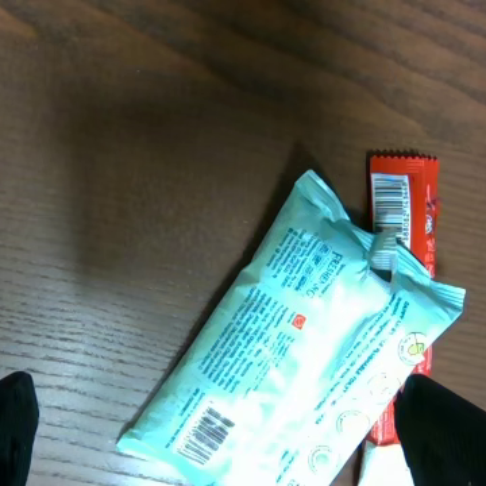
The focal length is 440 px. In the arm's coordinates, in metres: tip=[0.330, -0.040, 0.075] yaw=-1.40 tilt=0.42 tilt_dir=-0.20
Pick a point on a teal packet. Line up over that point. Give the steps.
Teal packet: at (278, 390)
Spot straight below the gripper: (177, 310)
Error right in the image ≈ 0.037 m
Error up in the image ≈ -0.027 m
Image right, in the arm's axes = (cos(yaw), sin(yaw)) = (cos(-1.40), sin(-1.40)) = (0.170, -0.985)
Image up, in the arm's axes = (-sin(yaw), cos(yaw)) = (0.985, 0.170)
Move = error right · image right + error up · image up = 0.037 · (0.170, -0.985) + (-0.027) · (0.985, 0.170) = (-0.020, -0.041) m
Target = tip + move = (0.330, -0.040) + (-0.020, -0.041) = (0.310, -0.081) m
Distance to move = √((-0.020)² + (-0.041)²) = 0.046 m
Lined up to begin with (within 0.02 m)? 0.046 ≥ 0.02, so no
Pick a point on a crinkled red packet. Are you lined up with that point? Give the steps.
Crinkled red packet: at (404, 174)
Spot straight below the gripper: (177, 310)
Error right in the image ≈ 0.094 m
Error up in the image ≈ 0.058 m
Image right, in the arm's axes = (cos(yaw), sin(yaw)) = (cos(-1.40), sin(-1.40)) = (0.170, -0.985)
Image up, in the arm's axes = (-sin(yaw), cos(yaw)) = (0.985, 0.170)
Move = error right · image right + error up · image up = 0.094 · (0.170, -0.985) + 0.058 · (0.985, 0.170) = (0.073, -0.083) m
Target = tip + move = (0.330, -0.040) + (0.073, -0.083) = (0.403, -0.123) m
Distance to move = √(0.073² + (-0.083)²) = 0.111 m
Lined up (within 0.02 m)? 0.111 ≥ 0.02, so no
